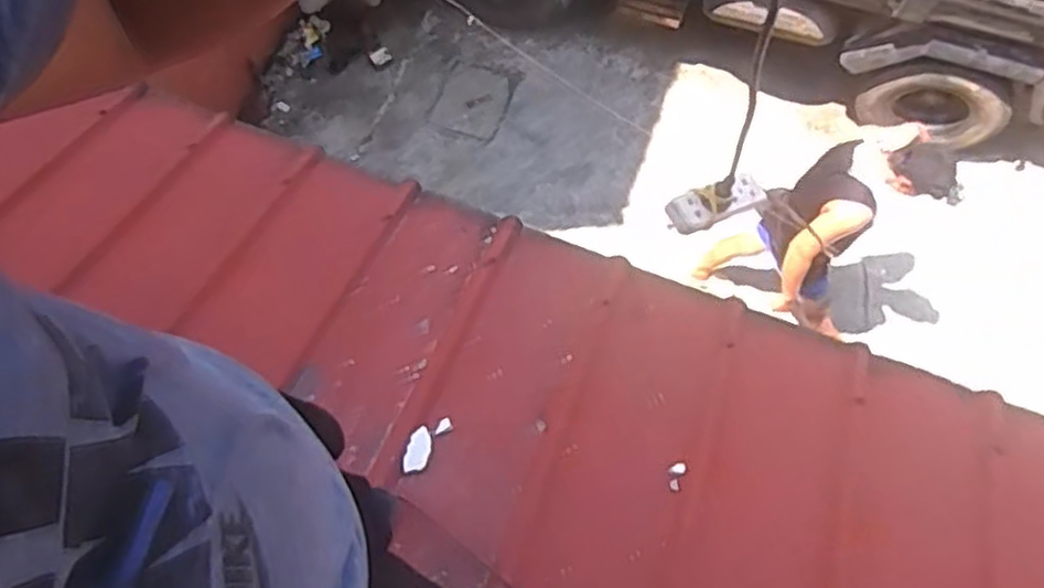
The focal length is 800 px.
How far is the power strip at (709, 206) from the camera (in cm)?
92.6
